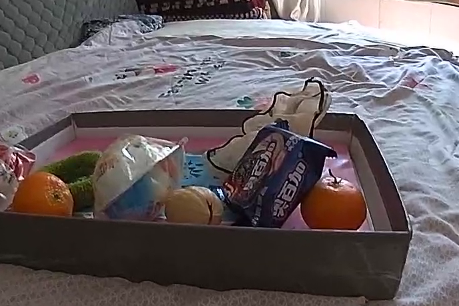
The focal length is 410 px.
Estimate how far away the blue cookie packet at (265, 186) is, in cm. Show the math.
Actual size ≈ 5.6 cm
Endpoints: (244, 217), (302, 136)
Size in the image = √((302 − 244)² + (217 − 136)²) = 100 px
Depth = focal length × actual size / size in the image = 410 × 5.6 / 100 = 23.0 cm
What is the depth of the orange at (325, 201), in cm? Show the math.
Actual size ≈ 3.6 cm
Endpoints: (302, 200), (365, 203)
Size in the image = √((365 − 302)² + (203 − 200)²) = 63 px
Depth = focal length × actual size / size in the image = 410 × 3.6 / 63 = 23.4 cm
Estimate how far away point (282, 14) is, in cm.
242.2
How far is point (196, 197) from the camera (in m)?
0.23
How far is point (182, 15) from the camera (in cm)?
187.4
